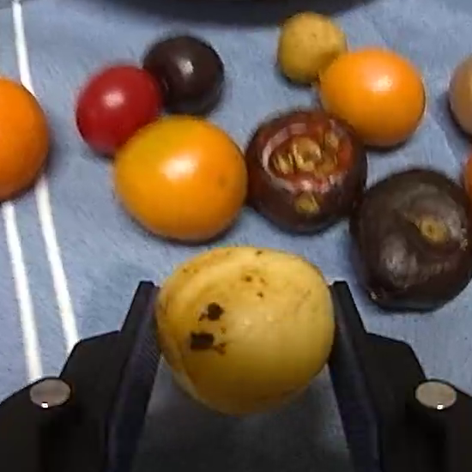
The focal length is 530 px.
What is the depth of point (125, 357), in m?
0.090
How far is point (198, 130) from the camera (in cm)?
15.8
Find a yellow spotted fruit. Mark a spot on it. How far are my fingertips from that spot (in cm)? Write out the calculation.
Where the fingertips would meet: pixel (238, 297), depth ≈ 13.1 cm
Yellow spotted fruit: pixel (245, 328), depth ≈ 9.3 cm
Forward = object depth - fingertip depth = 9.3 - 13.1 = -3.8 cm
Right of the fingertips ≈ 0.1 cm
Down from the fingertips ≈ -0.4 cm
Distance = √(forward² + right² + down²) = √((-3.8)² + 0.1² + (-0.4)²) = 3.8 cm
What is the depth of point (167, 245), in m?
0.168
